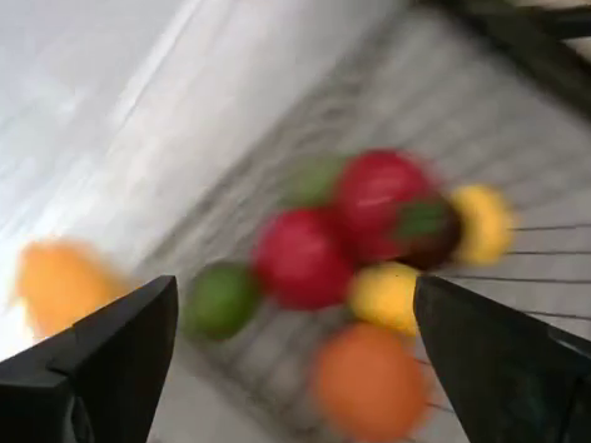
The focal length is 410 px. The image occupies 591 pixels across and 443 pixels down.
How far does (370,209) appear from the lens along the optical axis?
0.246m

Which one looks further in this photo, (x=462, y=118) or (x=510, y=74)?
(x=510, y=74)

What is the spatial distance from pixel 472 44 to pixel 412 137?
15.0cm

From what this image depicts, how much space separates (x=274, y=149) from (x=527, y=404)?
11.19 inches

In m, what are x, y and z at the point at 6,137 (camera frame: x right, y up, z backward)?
(-0.197, 0.058, -0.259)

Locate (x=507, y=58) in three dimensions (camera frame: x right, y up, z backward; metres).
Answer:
(0.227, 0.176, -0.458)

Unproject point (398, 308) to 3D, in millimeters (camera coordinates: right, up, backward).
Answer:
(64, -54, -259)

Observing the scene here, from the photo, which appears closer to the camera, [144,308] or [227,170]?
[144,308]

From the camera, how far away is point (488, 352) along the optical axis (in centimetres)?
8.0

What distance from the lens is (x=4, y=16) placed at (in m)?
0.277

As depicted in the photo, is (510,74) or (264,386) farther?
(510,74)

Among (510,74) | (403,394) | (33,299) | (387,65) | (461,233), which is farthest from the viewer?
(510,74)

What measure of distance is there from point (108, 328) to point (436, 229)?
0.240m

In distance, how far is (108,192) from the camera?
276 millimetres

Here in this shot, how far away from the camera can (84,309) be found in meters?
0.214

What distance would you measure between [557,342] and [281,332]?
0.240 meters

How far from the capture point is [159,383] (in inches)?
3.58

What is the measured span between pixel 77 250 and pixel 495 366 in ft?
0.717

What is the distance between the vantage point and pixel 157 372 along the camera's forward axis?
0.088 meters

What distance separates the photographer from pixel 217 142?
0.316m

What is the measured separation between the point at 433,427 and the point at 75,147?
344mm

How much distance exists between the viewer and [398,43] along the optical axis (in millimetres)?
416

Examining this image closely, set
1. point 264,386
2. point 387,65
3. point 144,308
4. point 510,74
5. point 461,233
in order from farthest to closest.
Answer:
1. point 510,74
2. point 387,65
3. point 461,233
4. point 264,386
5. point 144,308
